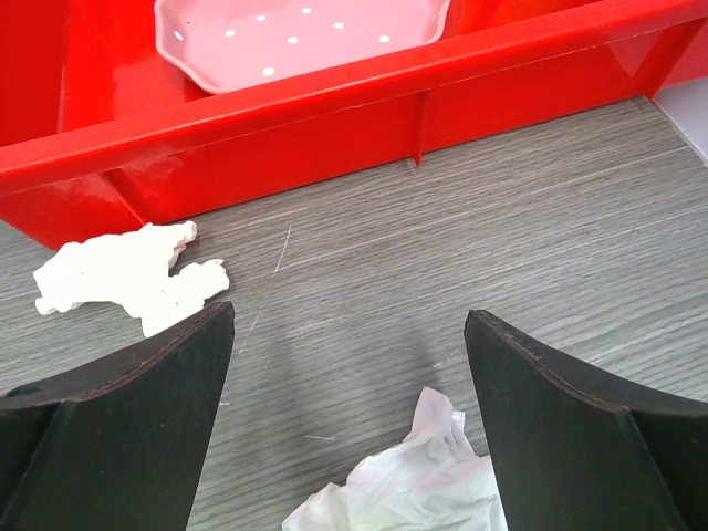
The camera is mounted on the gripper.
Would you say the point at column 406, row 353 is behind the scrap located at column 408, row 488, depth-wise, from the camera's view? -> yes
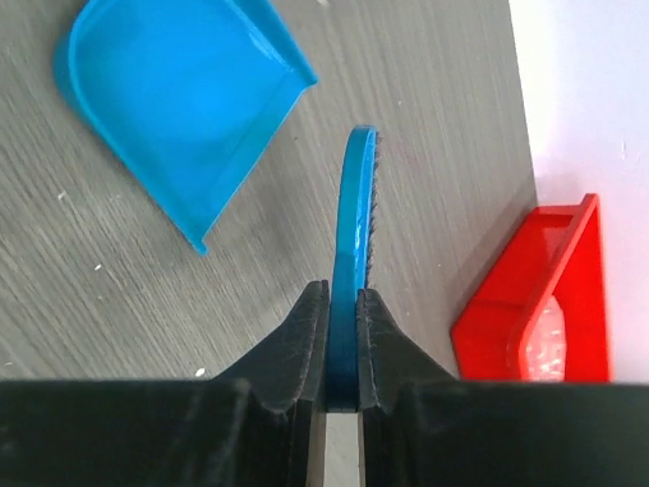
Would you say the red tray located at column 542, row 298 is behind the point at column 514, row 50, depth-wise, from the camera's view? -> no
